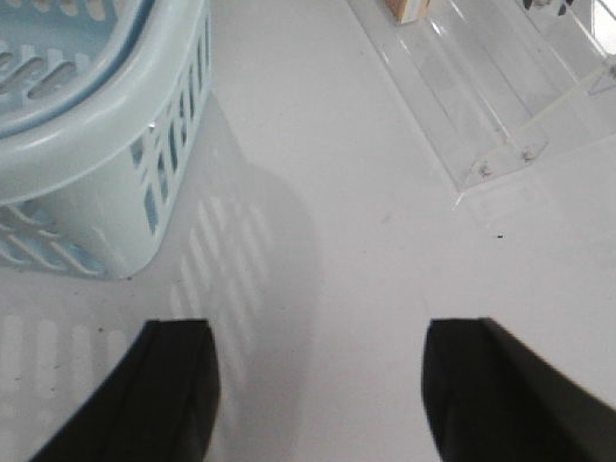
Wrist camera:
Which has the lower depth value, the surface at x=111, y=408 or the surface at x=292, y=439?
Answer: the surface at x=111, y=408
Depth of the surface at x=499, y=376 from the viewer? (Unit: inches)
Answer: approximately 3.8 inches
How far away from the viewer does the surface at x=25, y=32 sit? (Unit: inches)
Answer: approximately 15.5 inches
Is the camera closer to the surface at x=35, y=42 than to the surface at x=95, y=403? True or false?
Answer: false
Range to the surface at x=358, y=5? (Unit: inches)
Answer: approximately 17.2 inches
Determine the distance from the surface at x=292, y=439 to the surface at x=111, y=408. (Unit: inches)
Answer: approximately 9.2 inches
